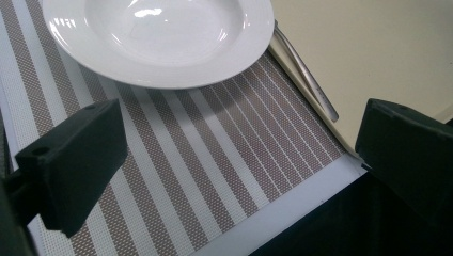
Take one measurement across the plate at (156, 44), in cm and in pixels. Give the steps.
Physical size ≈ 17.8 cm
Opposite edges: (59, 44), (268, 44)
Apparent size = 268 - 59 = 209 px
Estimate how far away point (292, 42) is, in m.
0.274
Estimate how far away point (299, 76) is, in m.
0.253
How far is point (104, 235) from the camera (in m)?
0.160
